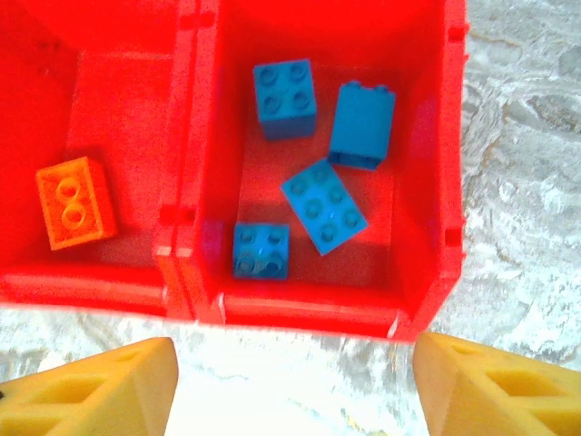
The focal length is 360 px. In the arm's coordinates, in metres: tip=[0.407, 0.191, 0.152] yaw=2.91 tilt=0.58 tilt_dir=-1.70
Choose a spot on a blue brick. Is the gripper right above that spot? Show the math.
Blue brick: at (331, 218)
Going straight down, the gripper lands at: (306, 310)
Error right in the picture ≈ 0.015 m
Error up in the picture ≈ 0.050 m
Picture right, in the arm's axes = (cos(yaw), sin(yaw)) = (cos(2.91), sin(2.91)) = (-0.973, 0.230)
Picture up, in the arm's axes = (-sin(yaw), cos(yaw)) = (-0.230, -0.973)
Move = error right × picture right + error up × picture up = 0.015 × (-0.973, 0.230) + 0.050 × (-0.230, -0.973) = (-0.026, -0.045) m
Target = tip + move = (0.407, 0.191) + (-0.026, -0.045) = (0.381, 0.146) m
Length of the move = √((-0.026)² + (-0.045)²) = 0.052 m
Lined up (within 0.02 m)? 0.052 ≥ 0.02, so no
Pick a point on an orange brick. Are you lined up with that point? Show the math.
Orange brick: at (75, 202)
Going straight down, the gripper lands at: (306, 310)
Error right in the picture ≈ -0.138 m
Error up in the picture ≈ 0.063 m
Picture right, in the arm's axes = (cos(yaw), sin(yaw)) = (cos(2.91), sin(2.91)) = (-0.973, 0.230)
Picture up, in the arm's axes = (-sin(yaw), cos(yaw)) = (-0.230, -0.973)
Move = error right × picture right + error up × picture up = -0.138 × (-0.973, 0.230) + 0.063 × (-0.230, -0.973) = (0.120, -0.093) m
Target = tip + move = (0.407, 0.191) + (0.120, -0.093) = (0.527, 0.098) m
Length of the move = √(0.120² + (-0.093)²) = 0.152 m
Lined up (within 0.02 m)? 0.152 ≥ 0.02, so no
